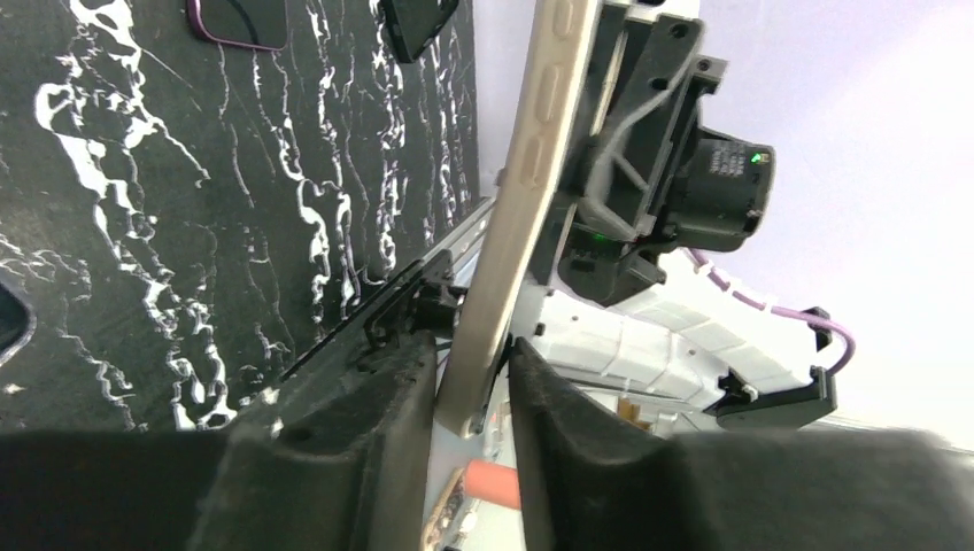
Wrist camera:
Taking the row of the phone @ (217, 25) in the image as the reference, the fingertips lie below it.
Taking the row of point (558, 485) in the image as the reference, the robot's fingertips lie above it.
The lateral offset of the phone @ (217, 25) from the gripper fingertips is 14.6 centimeters left.
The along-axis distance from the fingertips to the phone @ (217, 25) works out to 20.8 centimeters.
